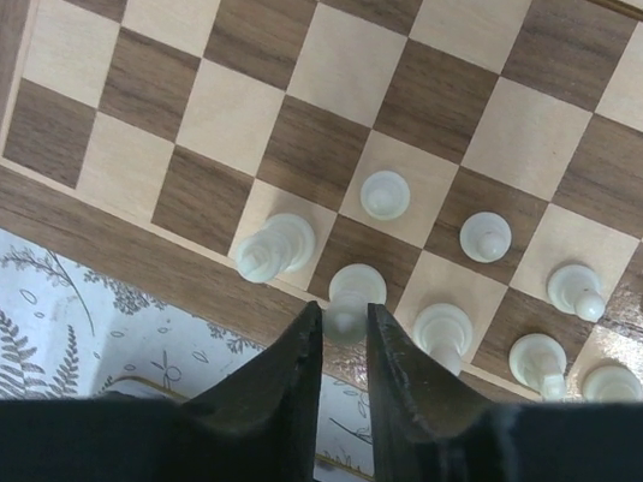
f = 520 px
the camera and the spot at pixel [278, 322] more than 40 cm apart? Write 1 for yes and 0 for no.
0
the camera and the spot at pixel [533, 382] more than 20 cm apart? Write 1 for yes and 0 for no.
0
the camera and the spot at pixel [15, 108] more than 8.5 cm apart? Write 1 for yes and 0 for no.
1
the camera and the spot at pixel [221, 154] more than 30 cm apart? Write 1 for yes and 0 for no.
0
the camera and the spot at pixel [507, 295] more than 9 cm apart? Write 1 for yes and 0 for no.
1
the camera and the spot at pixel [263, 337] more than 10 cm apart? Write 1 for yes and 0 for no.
1
